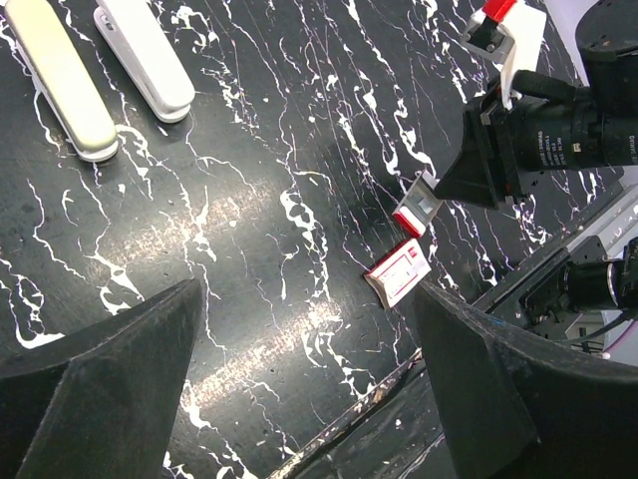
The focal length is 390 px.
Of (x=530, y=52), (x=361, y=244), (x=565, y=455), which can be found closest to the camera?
(x=565, y=455)

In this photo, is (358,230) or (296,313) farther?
(358,230)

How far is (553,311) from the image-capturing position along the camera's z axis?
1.603 feet

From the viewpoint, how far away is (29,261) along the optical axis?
0.881 feet

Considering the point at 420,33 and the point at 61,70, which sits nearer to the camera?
the point at 61,70

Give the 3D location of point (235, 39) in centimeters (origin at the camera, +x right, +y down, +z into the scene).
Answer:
(-7.2, -19.3, 36.8)

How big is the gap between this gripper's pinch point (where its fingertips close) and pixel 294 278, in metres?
0.203

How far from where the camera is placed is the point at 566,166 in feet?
0.982

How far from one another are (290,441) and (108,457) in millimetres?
272

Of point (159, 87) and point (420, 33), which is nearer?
point (159, 87)

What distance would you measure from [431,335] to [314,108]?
12.39 inches

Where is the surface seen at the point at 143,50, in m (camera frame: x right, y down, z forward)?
(-0.125, -0.142, 0.285)

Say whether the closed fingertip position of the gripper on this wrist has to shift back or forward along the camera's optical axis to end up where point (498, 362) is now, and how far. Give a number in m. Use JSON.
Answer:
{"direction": "back", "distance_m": 0.067}

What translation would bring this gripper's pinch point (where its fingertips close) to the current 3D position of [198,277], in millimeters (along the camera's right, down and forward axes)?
(-89, 10, 167)

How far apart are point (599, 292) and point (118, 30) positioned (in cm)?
56.4

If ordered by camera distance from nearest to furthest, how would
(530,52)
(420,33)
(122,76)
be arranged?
(530,52), (122,76), (420,33)

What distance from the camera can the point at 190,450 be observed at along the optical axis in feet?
0.955

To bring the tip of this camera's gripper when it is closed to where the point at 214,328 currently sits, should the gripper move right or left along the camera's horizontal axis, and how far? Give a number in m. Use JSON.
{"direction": "left", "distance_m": 0.076}

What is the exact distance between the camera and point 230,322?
321 millimetres

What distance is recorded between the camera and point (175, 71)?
296 millimetres

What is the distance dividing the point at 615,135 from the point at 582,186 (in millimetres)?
366

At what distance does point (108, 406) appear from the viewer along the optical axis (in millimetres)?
81

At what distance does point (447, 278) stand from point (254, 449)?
0.854 ft

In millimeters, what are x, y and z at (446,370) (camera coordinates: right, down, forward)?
(39, 38, 114)

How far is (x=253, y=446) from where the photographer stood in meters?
0.311

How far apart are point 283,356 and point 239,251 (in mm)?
97

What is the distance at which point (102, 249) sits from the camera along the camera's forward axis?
29.0cm
